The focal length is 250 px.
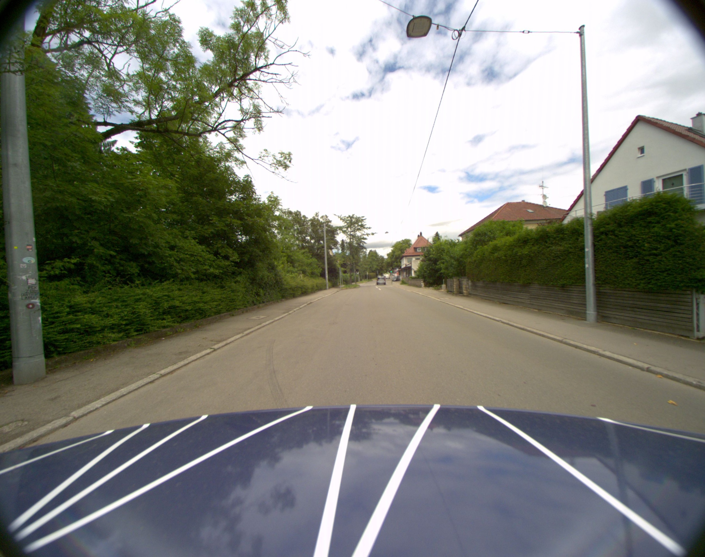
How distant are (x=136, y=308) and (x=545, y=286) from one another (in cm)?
1251

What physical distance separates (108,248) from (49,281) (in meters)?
1.52

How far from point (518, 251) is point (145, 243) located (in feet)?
41.5

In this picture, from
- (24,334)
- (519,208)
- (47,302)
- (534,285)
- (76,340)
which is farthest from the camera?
(519,208)

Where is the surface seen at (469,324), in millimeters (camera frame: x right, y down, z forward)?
(3826, 1428, 8226)

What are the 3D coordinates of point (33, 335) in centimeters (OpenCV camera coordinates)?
(-511, 87, 395)

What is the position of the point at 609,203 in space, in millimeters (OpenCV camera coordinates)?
(16379, -4946, 15840)

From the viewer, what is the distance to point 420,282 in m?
29.3

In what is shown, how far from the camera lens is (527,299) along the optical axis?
32.4ft

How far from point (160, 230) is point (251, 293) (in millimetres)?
5203

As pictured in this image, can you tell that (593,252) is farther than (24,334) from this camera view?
Yes

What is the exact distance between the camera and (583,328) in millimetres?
6734

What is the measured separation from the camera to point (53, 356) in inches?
184

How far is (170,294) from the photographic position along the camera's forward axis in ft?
23.3

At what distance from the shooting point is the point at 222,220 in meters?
10.5

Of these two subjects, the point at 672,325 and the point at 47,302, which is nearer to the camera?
the point at 47,302

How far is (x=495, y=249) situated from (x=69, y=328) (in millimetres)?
14758

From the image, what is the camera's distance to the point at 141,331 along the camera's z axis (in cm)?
641

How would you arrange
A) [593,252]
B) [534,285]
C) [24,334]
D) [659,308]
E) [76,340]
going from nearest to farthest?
[24,334]
[76,340]
[659,308]
[593,252]
[534,285]

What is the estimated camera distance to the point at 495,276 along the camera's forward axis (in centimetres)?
1200

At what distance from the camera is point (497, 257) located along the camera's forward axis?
1182cm

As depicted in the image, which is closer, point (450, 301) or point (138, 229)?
point (138, 229)

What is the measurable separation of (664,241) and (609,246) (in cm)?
111
